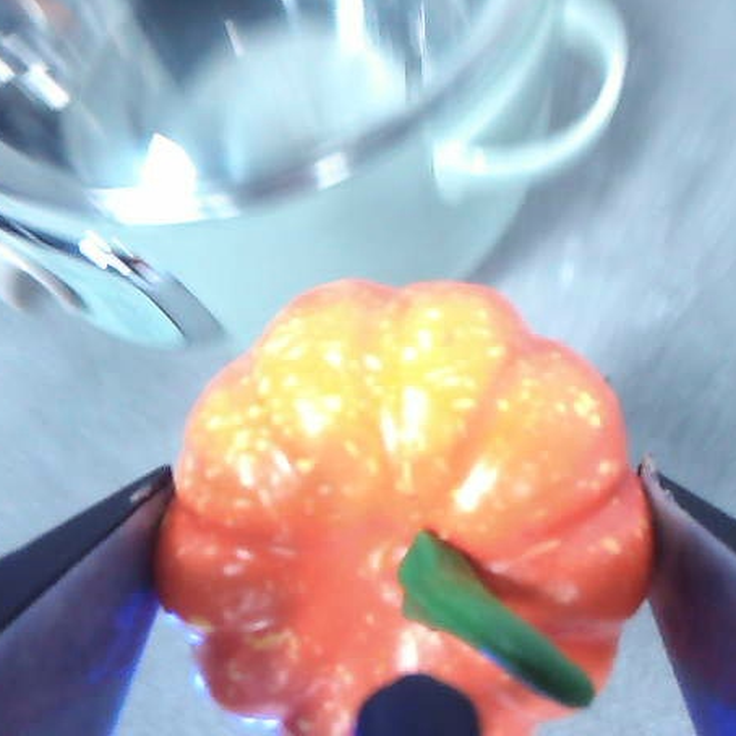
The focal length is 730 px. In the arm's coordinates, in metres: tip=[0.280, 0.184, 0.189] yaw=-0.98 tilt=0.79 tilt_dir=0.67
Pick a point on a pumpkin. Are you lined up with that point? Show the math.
Pumpkin: at (401, 501)
Where the gripper would land if lowered straight down: (404, 485)
Offset right in the picture ≈ 0.002 m
Offset up in the picture ≈ -0.008 m
Picture right, in the arm's axes = (cos(yaw), sin(yaw)) = (cos(-0.98), sin(-0.98)) = (0.557, -0.830)
Picture up, in the arm's axes = (-sin(yaw), cos(yaw)) = (0.830, 0.557)
Move = offset right × picture right + offset up × picture up = 0.002 × (0.557, -0.830) + (-0.008) × (0.830, 0.557) = (-0.006, -0.006) m
New position = tip + move = (0.280, 0.184) + (-0.006, -0.006) = (0.274, 0.178) m
Length of the move = √((-0.006)² + (-0.006)²) = 0.008 m
Lined up (within 0.02 m)? 0.008 < 0.02, so yes
